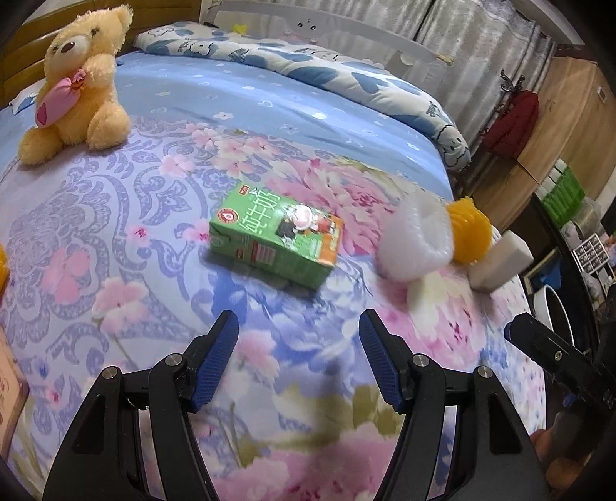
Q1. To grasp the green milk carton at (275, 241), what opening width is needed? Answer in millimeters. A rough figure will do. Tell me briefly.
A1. Around 56 millimeters, I'd say.

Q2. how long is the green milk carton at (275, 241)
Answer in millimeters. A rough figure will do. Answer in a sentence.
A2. I'd guess 84 millimeters.

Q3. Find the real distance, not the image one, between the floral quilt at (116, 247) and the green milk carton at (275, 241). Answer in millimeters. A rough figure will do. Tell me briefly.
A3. Just about 125 millimeters.

